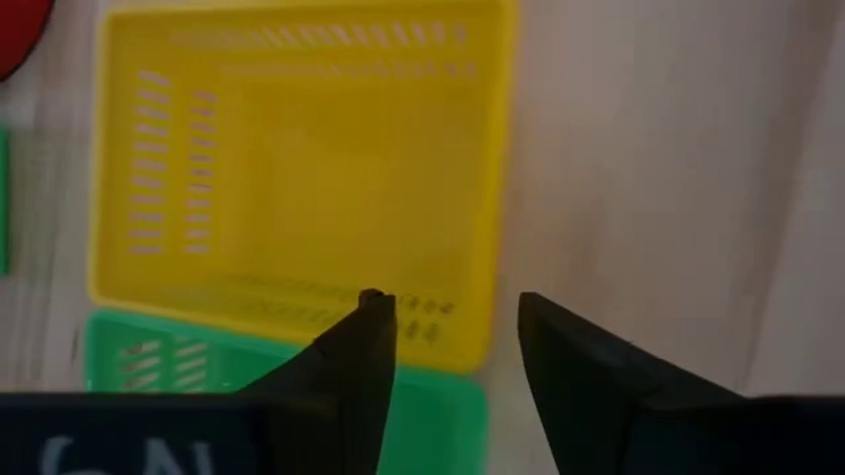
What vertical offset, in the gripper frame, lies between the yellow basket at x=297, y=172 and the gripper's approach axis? up 0.7 in
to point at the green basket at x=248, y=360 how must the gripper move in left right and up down left 3.8 in, down 2.8 in
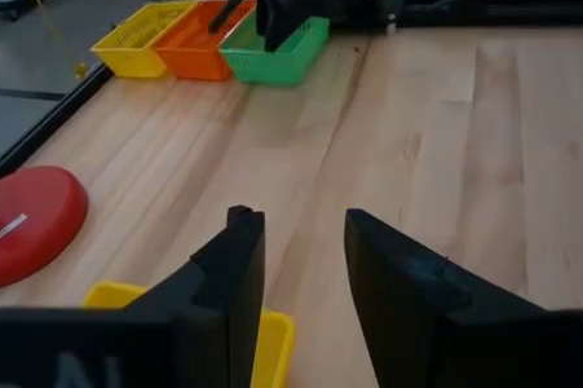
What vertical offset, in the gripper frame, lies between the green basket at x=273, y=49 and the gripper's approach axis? up 0.4 in
